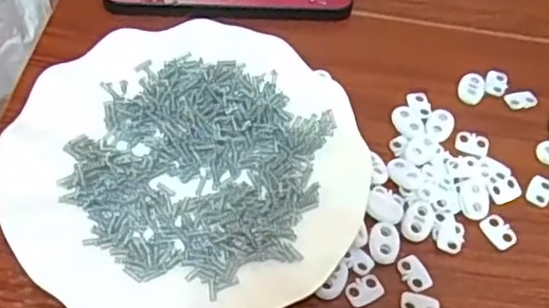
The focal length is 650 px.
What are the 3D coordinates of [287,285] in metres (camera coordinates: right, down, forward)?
(0.006, 0.062, 0.311)

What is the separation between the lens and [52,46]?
40.4 cm

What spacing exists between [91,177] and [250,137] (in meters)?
0.089

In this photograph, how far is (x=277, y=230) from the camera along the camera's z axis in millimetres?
327

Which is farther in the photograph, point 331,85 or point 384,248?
point 331,85

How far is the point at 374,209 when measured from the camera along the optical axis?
350 mm

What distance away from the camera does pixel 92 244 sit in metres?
0.319

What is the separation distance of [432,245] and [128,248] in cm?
15.6

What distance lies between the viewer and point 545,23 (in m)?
0.443

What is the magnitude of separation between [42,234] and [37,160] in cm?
4.4

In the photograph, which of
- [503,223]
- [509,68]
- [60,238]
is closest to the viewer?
[60,238]

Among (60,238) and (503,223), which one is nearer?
(60,238)

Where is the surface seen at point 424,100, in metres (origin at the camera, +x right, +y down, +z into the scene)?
(0.091, -0.033, 0.397)

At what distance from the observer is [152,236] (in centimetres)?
32.8

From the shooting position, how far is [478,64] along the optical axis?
1.374ft

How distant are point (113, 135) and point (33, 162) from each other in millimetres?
46

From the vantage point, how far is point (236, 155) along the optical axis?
0.358 m

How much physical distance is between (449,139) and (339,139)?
7.1 cm

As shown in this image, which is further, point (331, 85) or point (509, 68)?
point (509, 68)

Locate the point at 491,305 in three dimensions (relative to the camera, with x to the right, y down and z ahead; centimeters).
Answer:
(10.8, 7.5, 33.0)

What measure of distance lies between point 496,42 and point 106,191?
270 millimetres

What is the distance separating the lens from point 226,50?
384 millimetres

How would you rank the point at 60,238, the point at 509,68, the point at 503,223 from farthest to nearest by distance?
the point at 509,68 > the point at 503,223 > the point at 60,238
